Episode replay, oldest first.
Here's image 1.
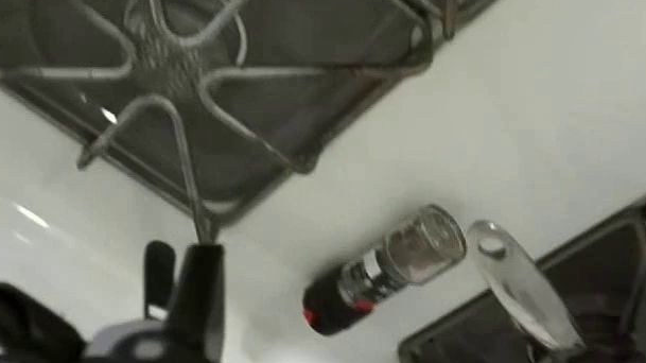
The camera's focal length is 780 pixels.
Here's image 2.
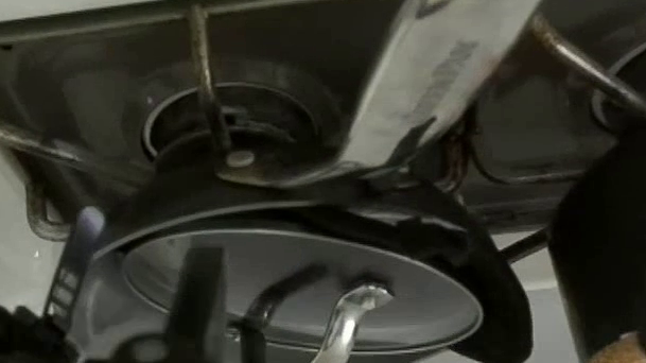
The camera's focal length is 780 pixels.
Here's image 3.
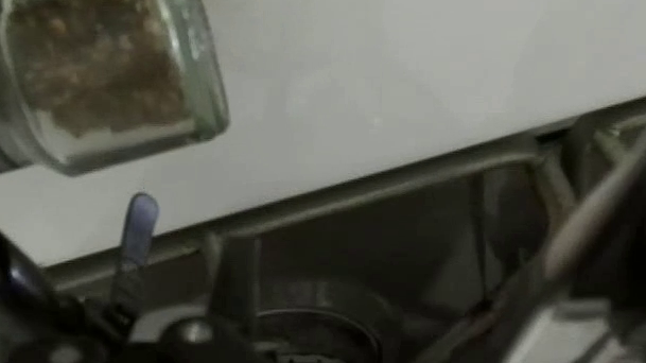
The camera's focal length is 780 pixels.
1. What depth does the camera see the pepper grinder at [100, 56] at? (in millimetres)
about 148 mm
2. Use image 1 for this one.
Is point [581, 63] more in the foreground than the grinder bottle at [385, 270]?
yep
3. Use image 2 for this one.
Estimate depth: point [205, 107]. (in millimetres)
about 316 mm
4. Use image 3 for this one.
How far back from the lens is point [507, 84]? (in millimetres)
about 218 mm
